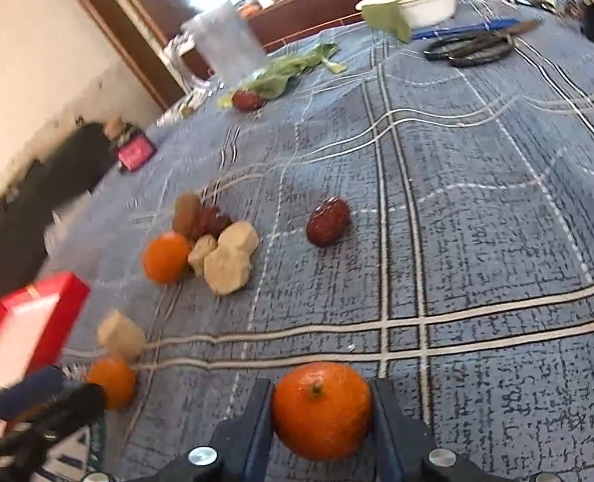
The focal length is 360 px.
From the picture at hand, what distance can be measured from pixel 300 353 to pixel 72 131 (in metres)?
1.503

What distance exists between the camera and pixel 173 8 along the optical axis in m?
1.168

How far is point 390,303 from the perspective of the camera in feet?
0.470

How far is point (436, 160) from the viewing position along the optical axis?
188 millimetres

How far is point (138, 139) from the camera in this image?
49.8cm

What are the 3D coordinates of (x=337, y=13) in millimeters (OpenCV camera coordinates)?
(97, -629, 836)

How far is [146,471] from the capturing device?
138 mm

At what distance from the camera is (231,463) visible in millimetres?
69

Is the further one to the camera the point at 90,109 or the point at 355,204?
the point at 90,109

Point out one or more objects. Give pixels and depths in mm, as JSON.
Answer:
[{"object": "mandarin", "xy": [322, 411], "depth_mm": 91}]

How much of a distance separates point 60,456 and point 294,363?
7.50 inches

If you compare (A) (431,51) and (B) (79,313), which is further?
(A) (431,51)

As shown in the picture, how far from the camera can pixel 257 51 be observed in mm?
458

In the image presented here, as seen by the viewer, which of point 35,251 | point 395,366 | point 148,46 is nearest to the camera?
point 395,366

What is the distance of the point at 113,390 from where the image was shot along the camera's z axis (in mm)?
167

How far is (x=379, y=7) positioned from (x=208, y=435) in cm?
46.9

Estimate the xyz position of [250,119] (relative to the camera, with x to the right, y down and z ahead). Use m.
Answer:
(-0.052, -0.138, 0.387)

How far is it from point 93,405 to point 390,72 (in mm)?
321
